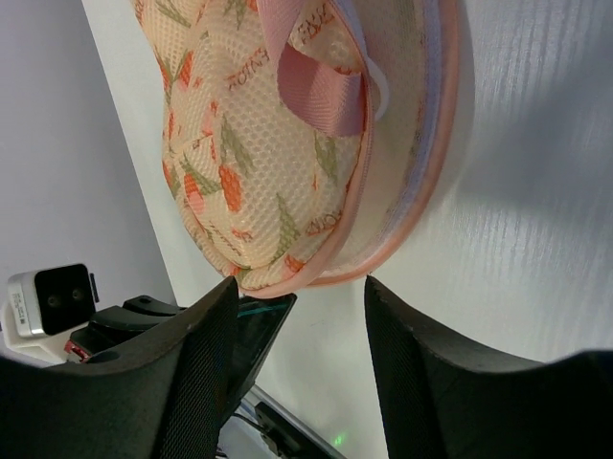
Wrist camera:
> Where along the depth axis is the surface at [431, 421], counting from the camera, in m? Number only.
0.070
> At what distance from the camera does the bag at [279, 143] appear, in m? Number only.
0.139
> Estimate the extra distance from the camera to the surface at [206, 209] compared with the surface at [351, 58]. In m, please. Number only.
0.054
